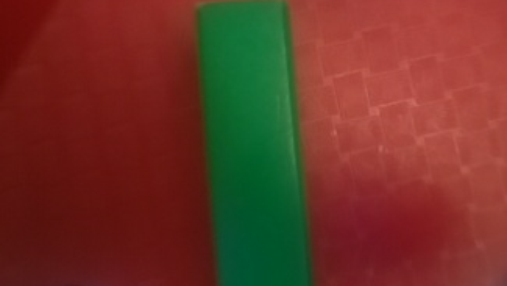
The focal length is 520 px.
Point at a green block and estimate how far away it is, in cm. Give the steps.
Position in the image: (256, 193)
Edges: (209, 199), (305, 190)
Size in pixels = √((305 - 209)² + (199 - 190)²) = 96 px
True size ≈ 1.5 cm
Depth = focal length × true size / size in pixels = 520 × 1.5 / 96 = 8.1 cm
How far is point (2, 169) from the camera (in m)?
0.104
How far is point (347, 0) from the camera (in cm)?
10.8
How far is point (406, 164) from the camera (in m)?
0.108
